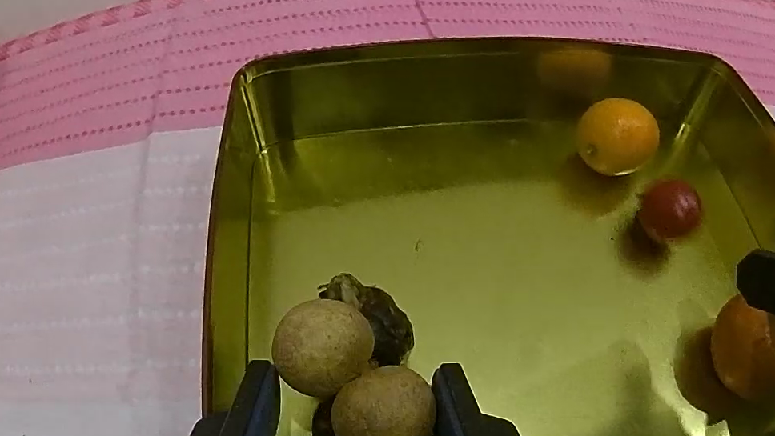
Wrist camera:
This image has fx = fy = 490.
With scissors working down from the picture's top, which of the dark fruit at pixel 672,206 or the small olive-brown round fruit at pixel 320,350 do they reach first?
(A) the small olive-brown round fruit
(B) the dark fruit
(B) the dark fruit

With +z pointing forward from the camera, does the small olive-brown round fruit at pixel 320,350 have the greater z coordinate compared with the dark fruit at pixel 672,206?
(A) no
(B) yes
(A) no

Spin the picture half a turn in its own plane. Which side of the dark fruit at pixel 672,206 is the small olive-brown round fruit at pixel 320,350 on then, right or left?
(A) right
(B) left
(A) right

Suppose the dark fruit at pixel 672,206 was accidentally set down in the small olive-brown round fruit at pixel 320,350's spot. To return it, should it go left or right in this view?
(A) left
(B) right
(B) right

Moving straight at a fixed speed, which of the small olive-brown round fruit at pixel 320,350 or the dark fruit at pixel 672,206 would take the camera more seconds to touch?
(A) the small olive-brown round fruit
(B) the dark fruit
(B) the dark fruit

